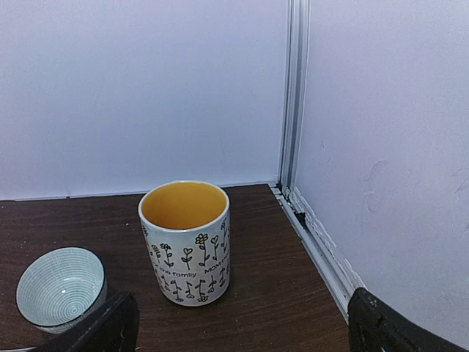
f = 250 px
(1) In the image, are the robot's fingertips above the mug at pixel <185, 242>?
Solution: no
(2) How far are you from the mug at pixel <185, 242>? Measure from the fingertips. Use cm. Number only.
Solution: 11.8
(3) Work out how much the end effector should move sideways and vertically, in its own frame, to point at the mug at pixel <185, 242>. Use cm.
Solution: 4.7 to the left and 4.6 down
